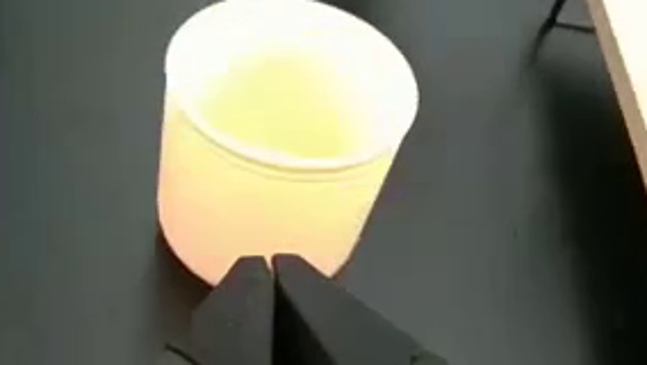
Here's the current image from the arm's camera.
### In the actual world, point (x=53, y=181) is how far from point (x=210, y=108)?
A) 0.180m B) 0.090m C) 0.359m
B

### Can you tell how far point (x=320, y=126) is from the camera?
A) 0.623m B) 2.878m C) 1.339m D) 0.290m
D

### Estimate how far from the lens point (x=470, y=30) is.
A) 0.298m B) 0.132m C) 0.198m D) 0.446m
D

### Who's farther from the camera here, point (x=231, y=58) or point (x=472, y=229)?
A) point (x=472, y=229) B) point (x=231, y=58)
A

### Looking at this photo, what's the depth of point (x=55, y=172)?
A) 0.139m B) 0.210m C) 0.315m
C

